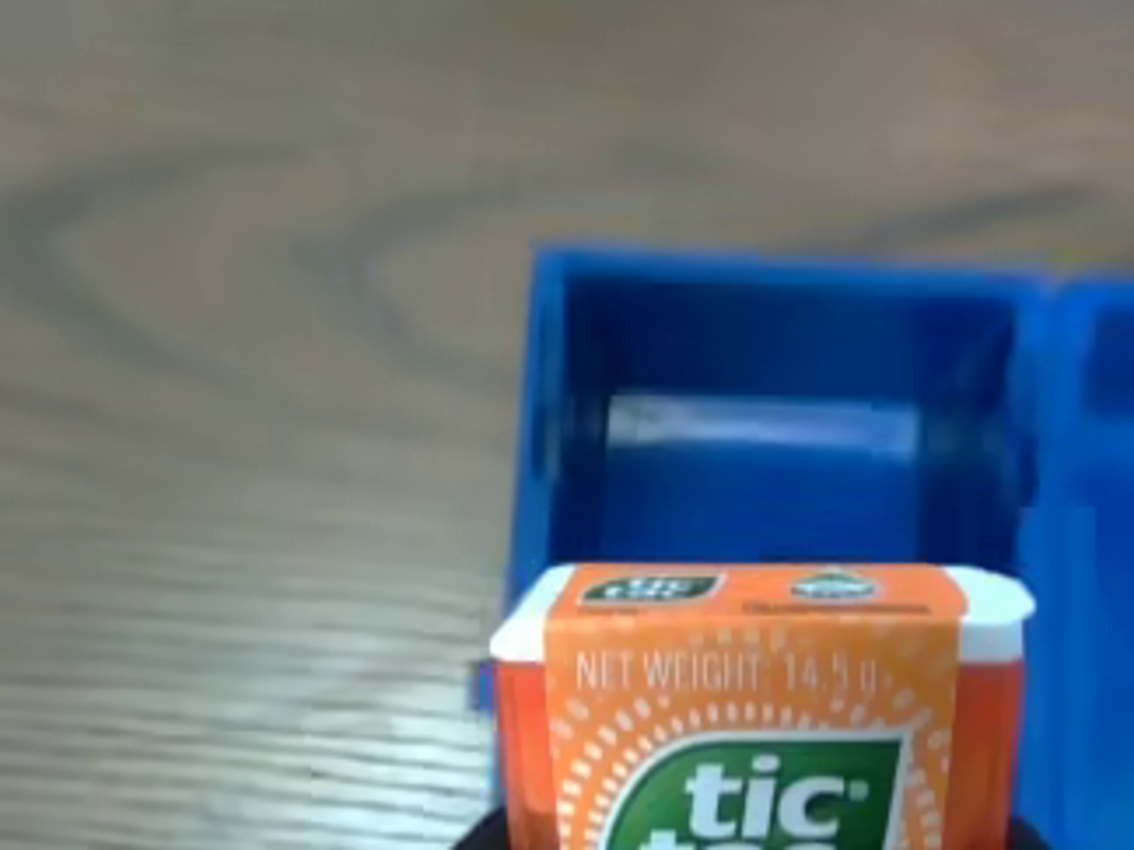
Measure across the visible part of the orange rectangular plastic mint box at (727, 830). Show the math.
True size ≈ 3.5 cm
Opposite edges: (512, 830), (1002, 830)
Apparent size = 1002 − 512 = 490 px
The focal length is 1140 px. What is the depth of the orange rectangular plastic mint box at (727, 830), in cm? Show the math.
Distance from the camera = focal length × true size / apparent size = 1140 × 3.5 / 490 = 8.1 cm
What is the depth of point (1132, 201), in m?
0.307
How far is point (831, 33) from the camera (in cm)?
31.4
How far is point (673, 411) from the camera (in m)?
0.284
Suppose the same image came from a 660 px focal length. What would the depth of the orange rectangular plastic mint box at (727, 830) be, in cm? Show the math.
Distance from the camera = focal length × true size / apparent size = 660 × 3.5 / 490 = 4.7 cm
